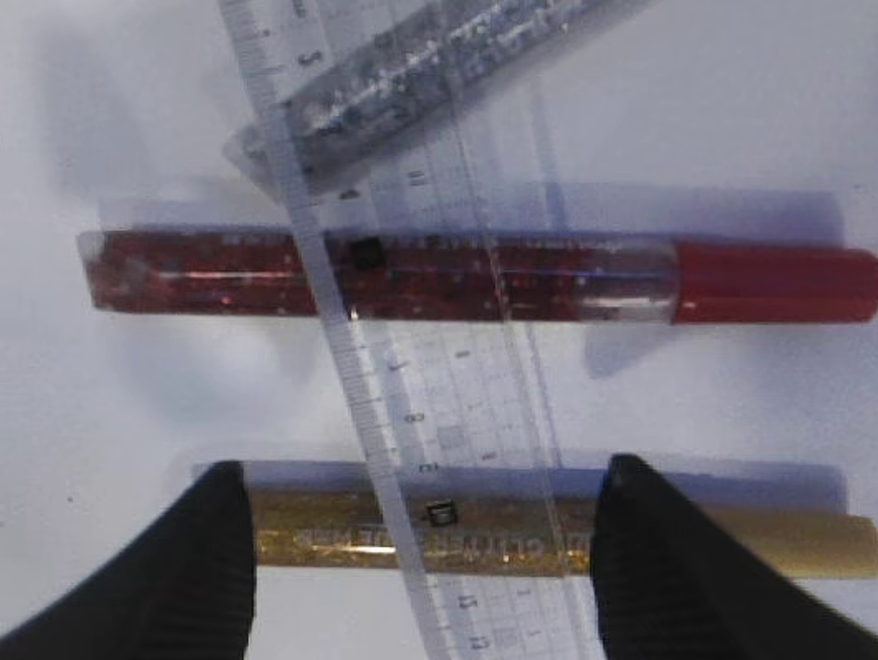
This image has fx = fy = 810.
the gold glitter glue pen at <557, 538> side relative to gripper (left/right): Right.
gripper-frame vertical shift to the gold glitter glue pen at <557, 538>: Down by 0.029 meters.
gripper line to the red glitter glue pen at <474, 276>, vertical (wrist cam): Up by 0.023 meters.
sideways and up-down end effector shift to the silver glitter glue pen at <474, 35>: Right by 0.009 meters / up by 0.060 meters.
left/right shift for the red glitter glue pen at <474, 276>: Right by 0.010 meters.
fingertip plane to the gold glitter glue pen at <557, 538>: 0.021 meters.
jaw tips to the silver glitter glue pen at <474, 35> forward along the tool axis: 0.025 meters.
